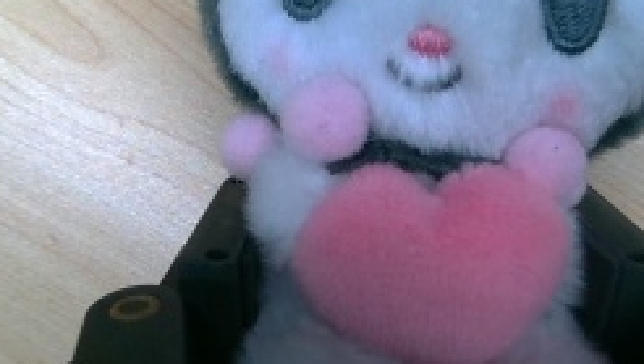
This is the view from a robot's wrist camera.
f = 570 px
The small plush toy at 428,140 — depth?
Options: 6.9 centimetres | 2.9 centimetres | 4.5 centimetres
6.9 centimetres
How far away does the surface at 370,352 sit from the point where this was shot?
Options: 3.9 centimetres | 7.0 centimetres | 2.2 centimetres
7.0 centimetres
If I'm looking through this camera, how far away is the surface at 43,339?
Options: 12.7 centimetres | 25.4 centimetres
12.7 centimetres
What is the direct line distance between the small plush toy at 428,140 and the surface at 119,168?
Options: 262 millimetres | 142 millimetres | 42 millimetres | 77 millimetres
77 millimetres
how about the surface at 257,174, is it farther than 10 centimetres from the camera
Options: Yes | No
No
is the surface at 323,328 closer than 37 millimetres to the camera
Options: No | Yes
No
